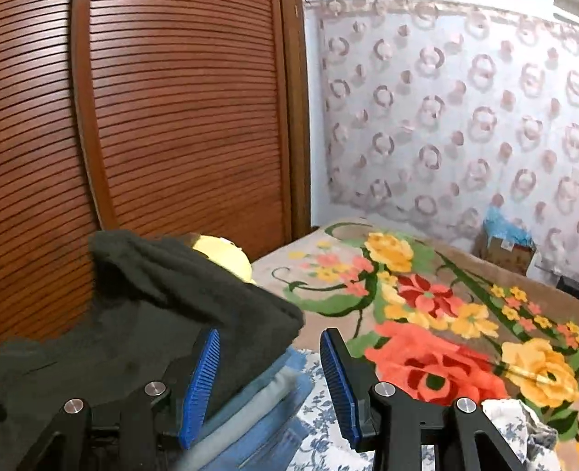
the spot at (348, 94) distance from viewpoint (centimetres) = 177
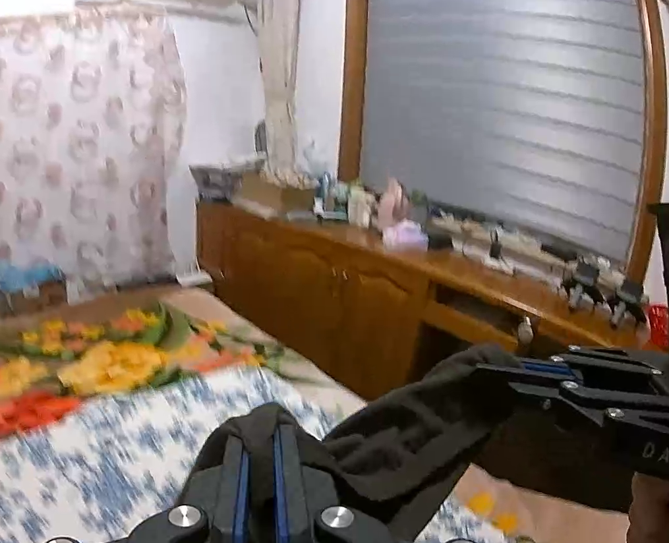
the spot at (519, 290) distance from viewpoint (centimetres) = 134
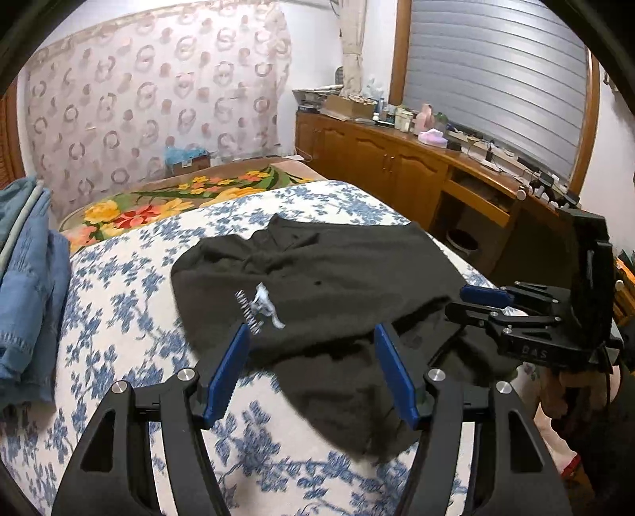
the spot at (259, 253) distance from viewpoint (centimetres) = 26
